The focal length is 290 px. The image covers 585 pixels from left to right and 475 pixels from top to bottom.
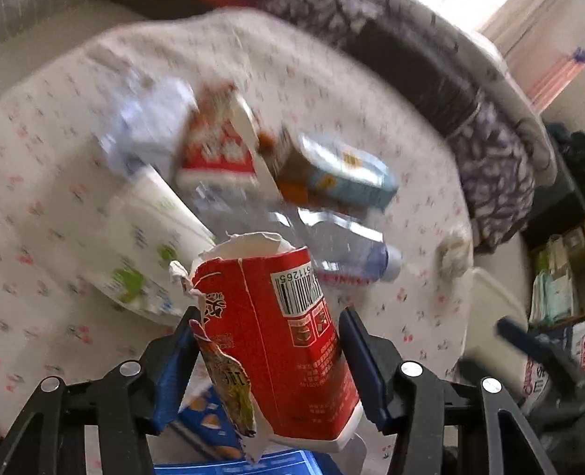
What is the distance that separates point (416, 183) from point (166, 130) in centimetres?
31.2

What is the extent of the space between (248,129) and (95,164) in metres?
0.142

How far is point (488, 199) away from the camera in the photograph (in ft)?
1.643

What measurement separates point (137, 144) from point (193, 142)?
0.043m

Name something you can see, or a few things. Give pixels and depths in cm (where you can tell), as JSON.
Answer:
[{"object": "dark patterned quilt", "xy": [413, 45], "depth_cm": 44.0}, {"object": "light blue box", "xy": [338, 175], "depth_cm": 24.8}, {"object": "cherry-print table cover", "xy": [15, 227]}, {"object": "clear plastic bottle", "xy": [319, 241]}, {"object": "torn red carton", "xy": [277, 343], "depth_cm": 9.8}]

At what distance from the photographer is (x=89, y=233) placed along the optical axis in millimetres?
183

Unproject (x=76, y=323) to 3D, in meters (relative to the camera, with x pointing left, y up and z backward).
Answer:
(0.152, -0.061, -0.155)

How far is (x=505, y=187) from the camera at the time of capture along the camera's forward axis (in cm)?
47.9

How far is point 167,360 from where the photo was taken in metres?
0.080

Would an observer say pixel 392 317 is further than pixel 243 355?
Yes

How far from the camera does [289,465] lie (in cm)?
13.4

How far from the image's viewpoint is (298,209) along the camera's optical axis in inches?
8.36

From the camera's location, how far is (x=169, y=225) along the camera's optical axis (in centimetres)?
14.5

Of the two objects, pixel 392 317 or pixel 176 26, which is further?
pixel 176 26

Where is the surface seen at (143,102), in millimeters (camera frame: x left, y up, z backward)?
(117, 110, -190)

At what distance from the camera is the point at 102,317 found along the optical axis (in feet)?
0.543

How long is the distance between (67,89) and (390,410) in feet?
1.250
